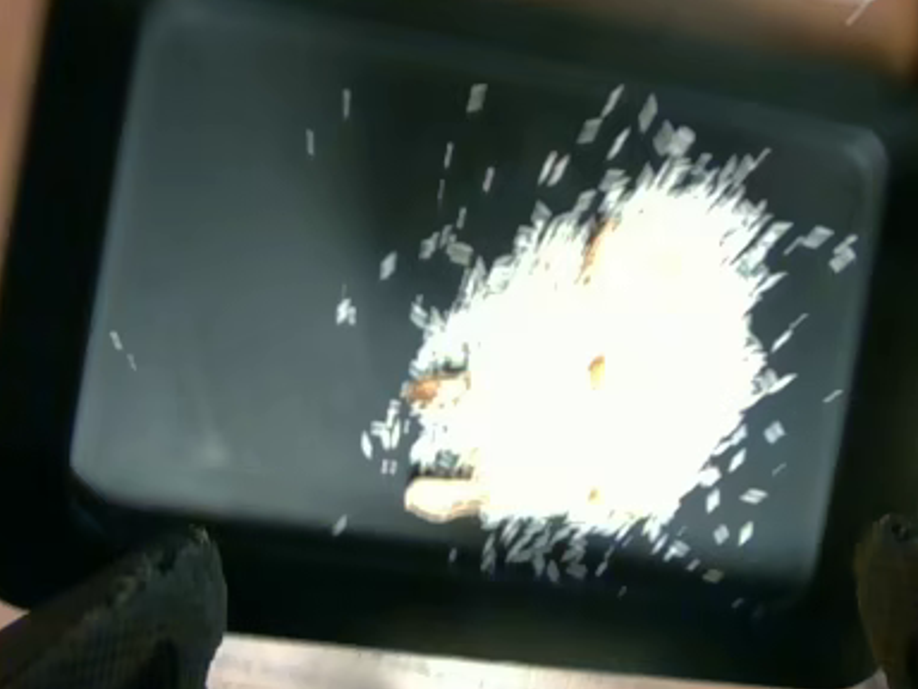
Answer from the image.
Question: How much farther forward along the gripper's axis is the black tray near (185, 393) than the fingertips (centimeters)? Answer in a sentence.
Answer: Moving straight along its axis, the tool tip reaches the level of the black tray near (185, 393) after 13.0 cm.

Question: Is the target, the black tray near (185, 393), left or right of where the fingers are? Answer in a sentence.
Answer: The black tray near (185, 393) is positioned to the gripper's left.

